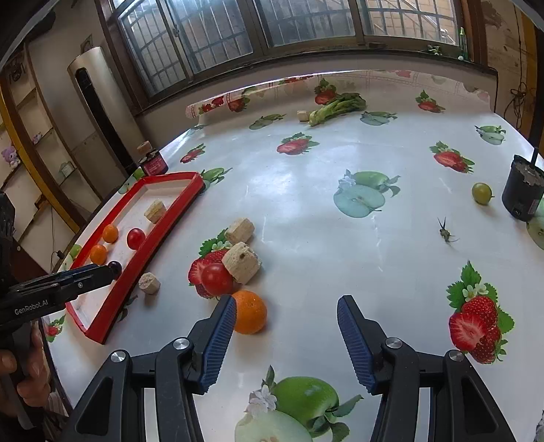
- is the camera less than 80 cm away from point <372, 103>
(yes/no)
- Yes.
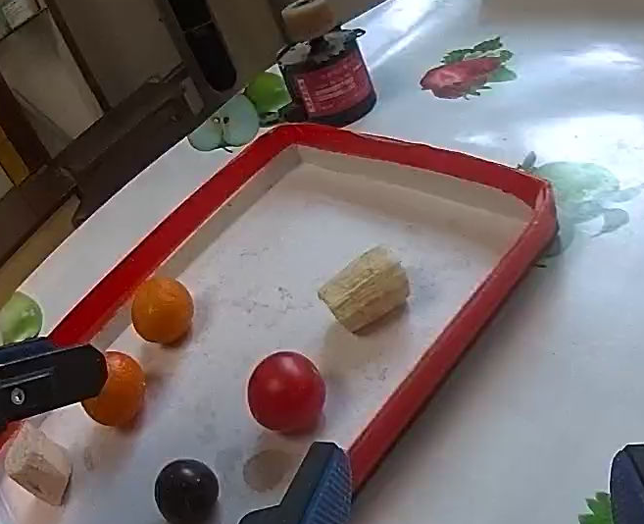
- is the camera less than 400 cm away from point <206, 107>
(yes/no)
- Yes.
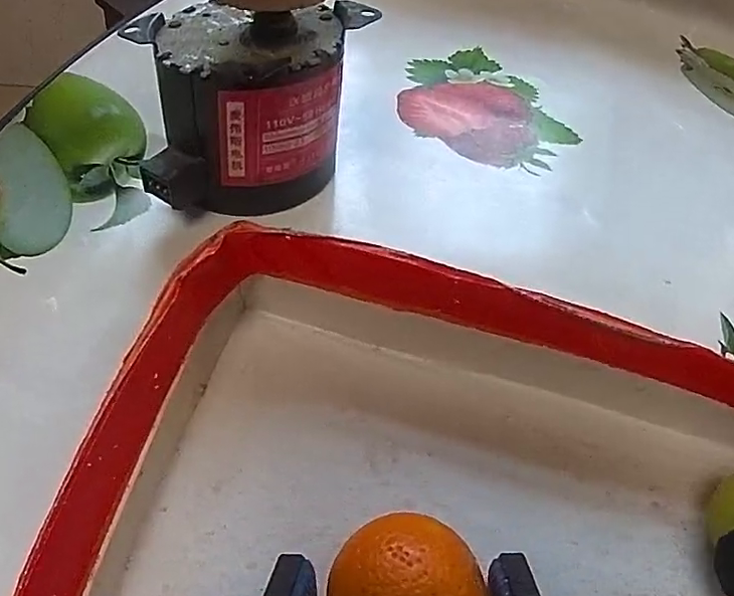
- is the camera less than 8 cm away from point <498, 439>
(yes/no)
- No.
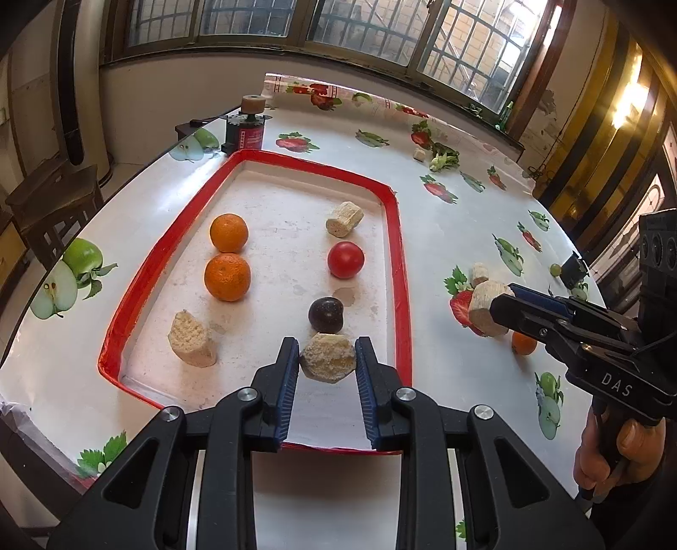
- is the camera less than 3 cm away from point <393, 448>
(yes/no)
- No.
